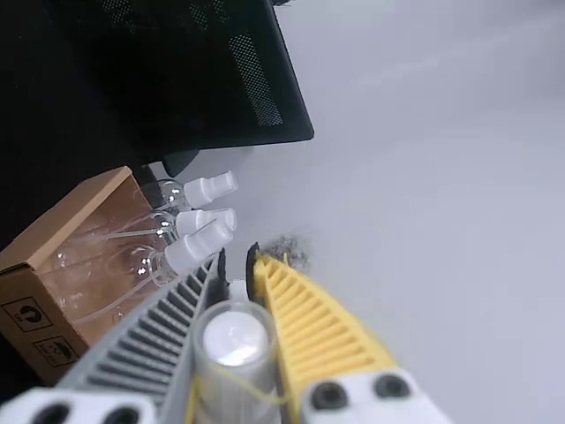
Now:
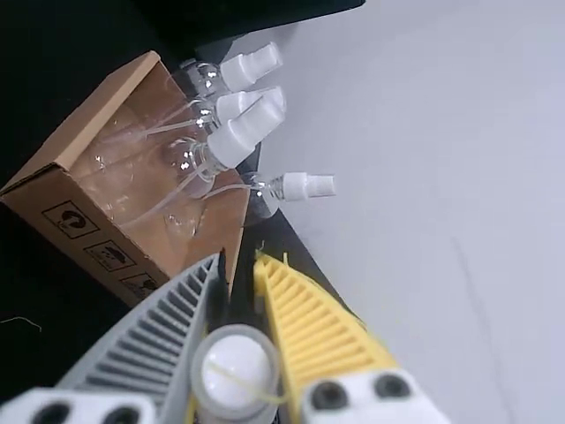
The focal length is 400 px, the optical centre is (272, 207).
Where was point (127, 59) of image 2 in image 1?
[101, 167]
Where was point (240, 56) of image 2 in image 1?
[202, 179]
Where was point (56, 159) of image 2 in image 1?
[27, 259]
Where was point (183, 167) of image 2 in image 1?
[140, 272]
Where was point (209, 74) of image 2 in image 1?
[173, 191]
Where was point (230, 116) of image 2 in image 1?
[187, 231]
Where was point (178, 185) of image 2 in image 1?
[133, 288]
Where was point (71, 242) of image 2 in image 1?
[22, 335]
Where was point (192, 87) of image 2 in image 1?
[157, 200]
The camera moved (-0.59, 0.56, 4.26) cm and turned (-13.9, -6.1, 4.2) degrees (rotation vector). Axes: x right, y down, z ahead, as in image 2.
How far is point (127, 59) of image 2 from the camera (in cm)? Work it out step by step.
In image 1: (101, 167)
Lens distortion: small
With the camera's turn undone = (101, 167) rotated by (13.9, 6.1, -4.2) degrees = (136, 80)
Disparity in y = 80 - 59 = 21 px
Pixels from centre = 80 - 207 = -127 px
Depth = (focal length * move down - pixels from centre * move ahead) / disparity = (400 * 0.56 - (-127) * 4.26) / 21 = (224 - (-541.02)) / 21 = 765.02 / 21 = 36.4 cm
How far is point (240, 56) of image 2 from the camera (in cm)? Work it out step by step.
In image 1: (202, 179)
Lens distortion: small
With the camera's turn undone = (202, 179) rotated by (13.9, 6.1, -4.2) degrees = (238, 83)
Disparity in y = 83 - 56 = 27 px
Pixels from centre = 83 - 207 = -124 px
Depth = (focal length * move down - pixels from centre * move ahead) / disparity = (400 * 0.56 - (-124) * 4.26) / 27 = (224 - (-528.24)) / 27 = 752.24 / 27 = 27.9 cm
